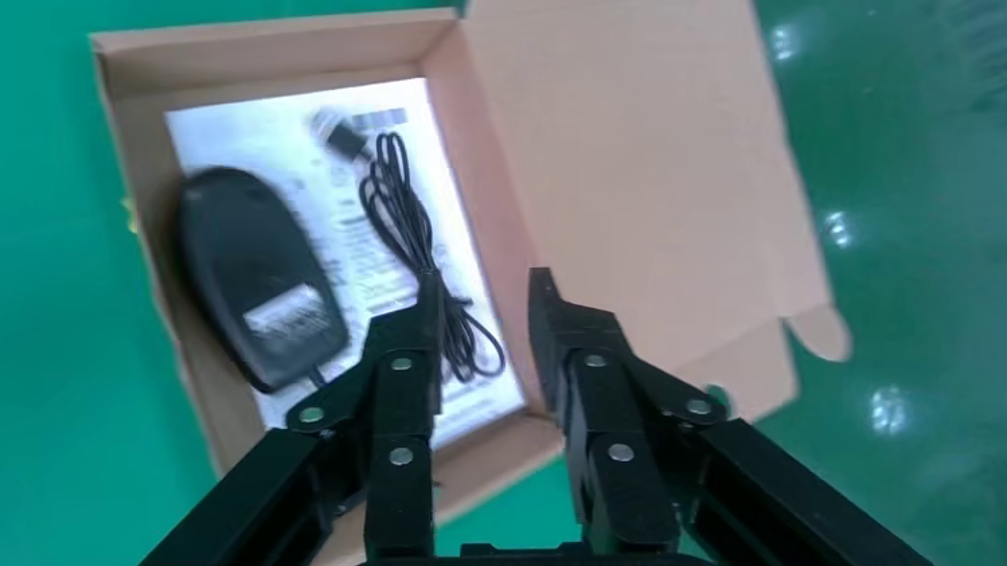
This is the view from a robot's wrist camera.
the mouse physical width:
0.06 m.
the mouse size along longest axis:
0.11 m.
